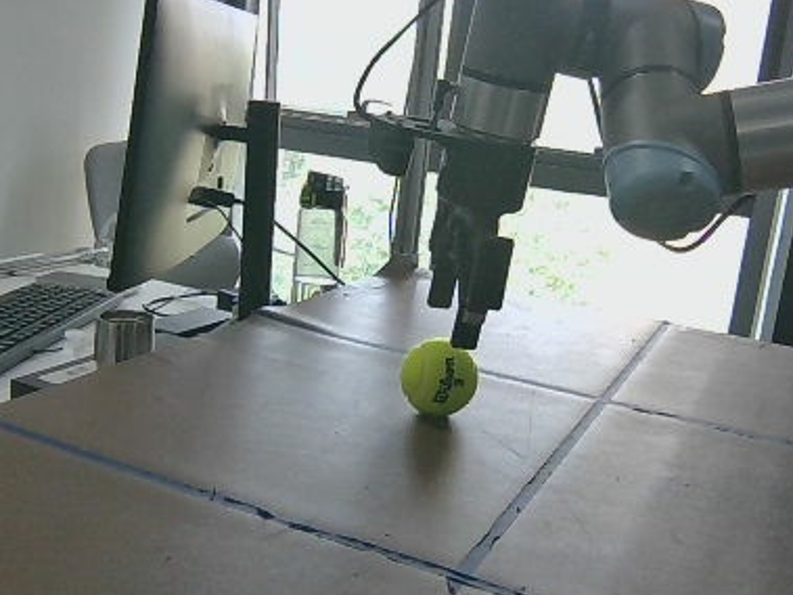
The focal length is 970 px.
How wide is the ball, so I know how far to open the claw? [centimetres] Digits only. 6.2
From where this photo was taken, how far away is the ball? [centimetres] Digits only. 82.0
